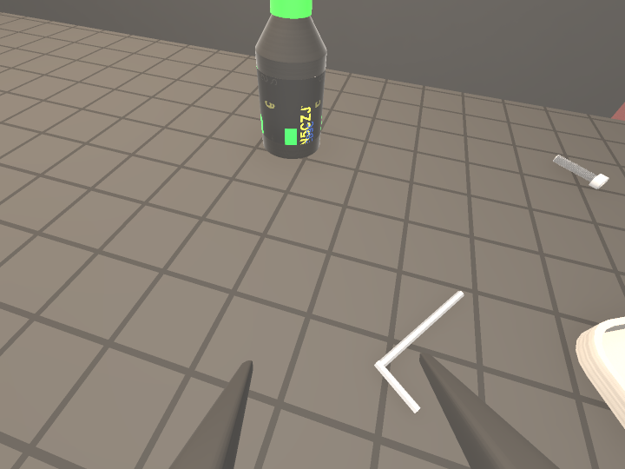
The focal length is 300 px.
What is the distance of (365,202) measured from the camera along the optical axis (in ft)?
0.819

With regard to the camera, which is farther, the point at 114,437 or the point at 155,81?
the point at 155,81

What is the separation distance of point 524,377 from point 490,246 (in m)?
0.093

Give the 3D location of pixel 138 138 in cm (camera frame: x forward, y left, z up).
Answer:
(29.2, 16.9, 9.3)

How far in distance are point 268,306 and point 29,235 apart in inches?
7.02

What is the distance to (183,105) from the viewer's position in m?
0.338

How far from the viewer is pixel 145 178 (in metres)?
0.256

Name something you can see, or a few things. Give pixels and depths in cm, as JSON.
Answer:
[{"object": "bottle", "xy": [291, 80], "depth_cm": 22.9}, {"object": "bolt", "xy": [581, 172], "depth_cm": 28.0}, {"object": "hex key", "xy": [407, 343], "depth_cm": 17.1}]

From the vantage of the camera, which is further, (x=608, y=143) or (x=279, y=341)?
(x=608, y=143)

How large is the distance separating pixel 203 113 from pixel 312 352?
0.921ft

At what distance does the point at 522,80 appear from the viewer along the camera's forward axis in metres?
0.497

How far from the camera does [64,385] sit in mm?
152

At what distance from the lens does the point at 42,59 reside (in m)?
0.396

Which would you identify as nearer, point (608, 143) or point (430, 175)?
point (430, 175)

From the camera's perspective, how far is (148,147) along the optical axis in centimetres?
28.4

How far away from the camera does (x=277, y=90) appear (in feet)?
0.776

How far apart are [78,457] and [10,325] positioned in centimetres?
8.9

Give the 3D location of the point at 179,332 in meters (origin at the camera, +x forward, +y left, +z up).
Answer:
(0.172, 0.076, -0.056)
